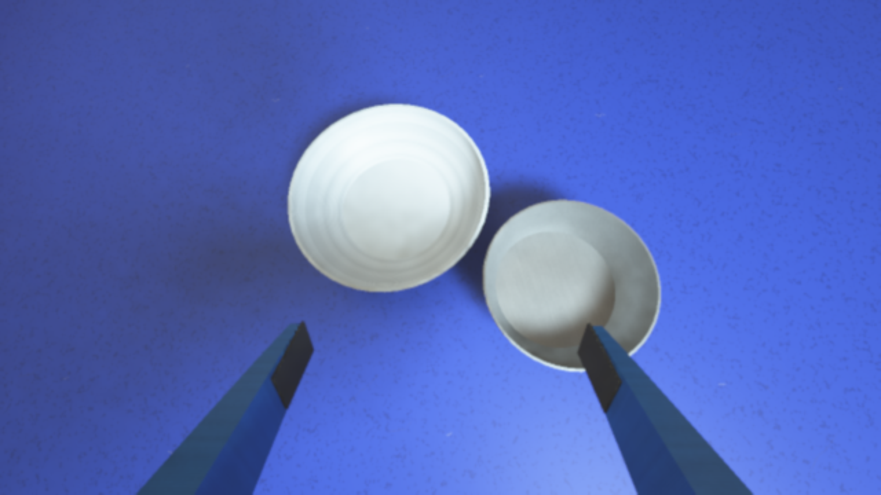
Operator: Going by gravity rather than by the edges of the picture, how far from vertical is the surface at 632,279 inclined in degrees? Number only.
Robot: 21
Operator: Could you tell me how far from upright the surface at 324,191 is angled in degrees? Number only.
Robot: 50
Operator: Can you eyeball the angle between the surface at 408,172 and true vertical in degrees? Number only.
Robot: 90
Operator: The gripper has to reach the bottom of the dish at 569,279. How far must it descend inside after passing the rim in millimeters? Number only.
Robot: 25
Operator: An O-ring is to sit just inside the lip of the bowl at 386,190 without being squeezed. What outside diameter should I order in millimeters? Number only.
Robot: 111
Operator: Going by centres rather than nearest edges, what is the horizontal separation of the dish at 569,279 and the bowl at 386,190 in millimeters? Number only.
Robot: 107
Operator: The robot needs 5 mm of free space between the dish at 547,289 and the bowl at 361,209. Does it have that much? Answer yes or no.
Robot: Yes.
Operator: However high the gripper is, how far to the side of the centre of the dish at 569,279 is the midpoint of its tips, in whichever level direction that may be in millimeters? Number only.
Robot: 64
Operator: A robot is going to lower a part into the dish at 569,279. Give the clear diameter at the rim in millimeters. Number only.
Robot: 81
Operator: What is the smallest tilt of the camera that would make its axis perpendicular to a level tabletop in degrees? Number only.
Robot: 16
